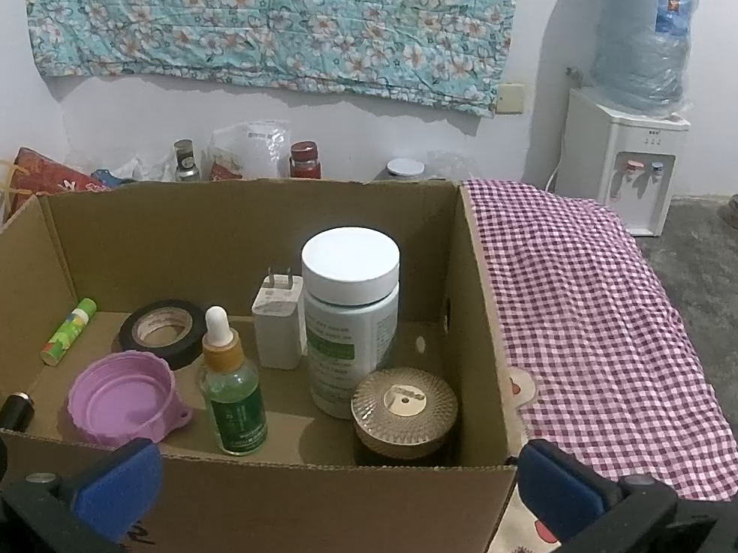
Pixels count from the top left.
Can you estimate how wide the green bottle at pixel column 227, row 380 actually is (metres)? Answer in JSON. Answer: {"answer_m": 0.036}
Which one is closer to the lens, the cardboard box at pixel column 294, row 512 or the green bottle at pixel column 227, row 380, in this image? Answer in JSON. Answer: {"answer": "cardboard box"}
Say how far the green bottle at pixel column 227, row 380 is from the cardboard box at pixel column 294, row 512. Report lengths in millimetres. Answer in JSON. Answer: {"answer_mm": 114}
